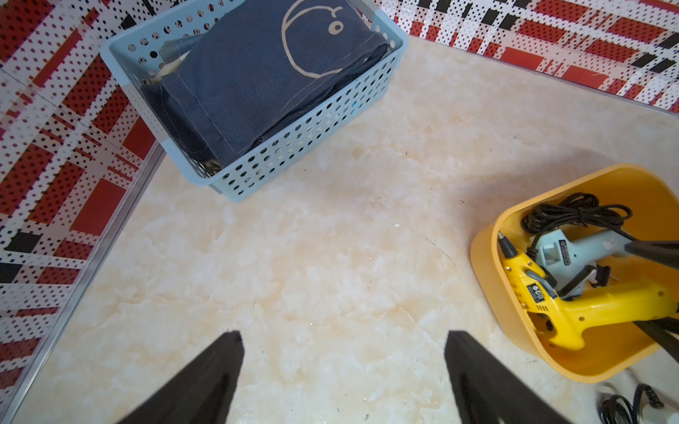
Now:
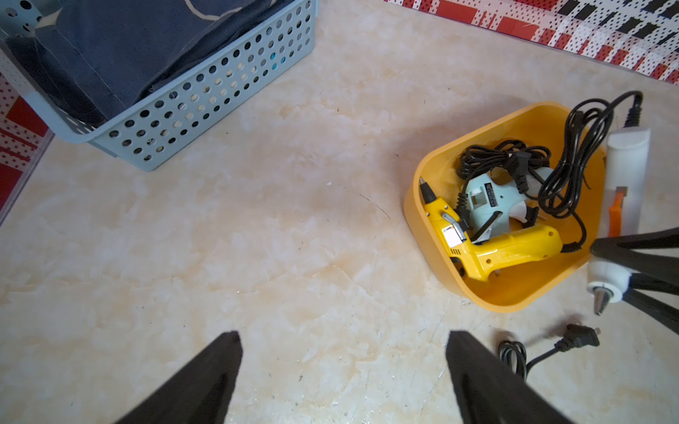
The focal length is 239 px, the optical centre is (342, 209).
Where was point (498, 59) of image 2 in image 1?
[565, 109]
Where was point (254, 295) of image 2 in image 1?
[325, 329]
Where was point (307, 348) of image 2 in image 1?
[373, 387]
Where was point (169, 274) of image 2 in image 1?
[251, 300]
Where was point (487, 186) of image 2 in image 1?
[561, 243]
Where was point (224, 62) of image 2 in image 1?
[318, 113]
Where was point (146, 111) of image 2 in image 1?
[253, 157]
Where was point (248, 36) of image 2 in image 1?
[342, 92]
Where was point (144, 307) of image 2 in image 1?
[229, 329]
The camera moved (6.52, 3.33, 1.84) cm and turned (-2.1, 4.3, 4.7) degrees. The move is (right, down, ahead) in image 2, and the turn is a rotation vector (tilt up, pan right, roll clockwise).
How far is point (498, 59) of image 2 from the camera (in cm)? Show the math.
In image 1: (565, 109)
Lens distortion: small, but non-square pixels can throw off triangulation
Depth by eye ≈ 38.5 cm
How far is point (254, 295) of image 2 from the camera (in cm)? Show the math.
In image 1: (325, 329)
Lens distortion: small, but non-square pixels can throw off triangulation
Depth by eye ≈ 25.7 cm
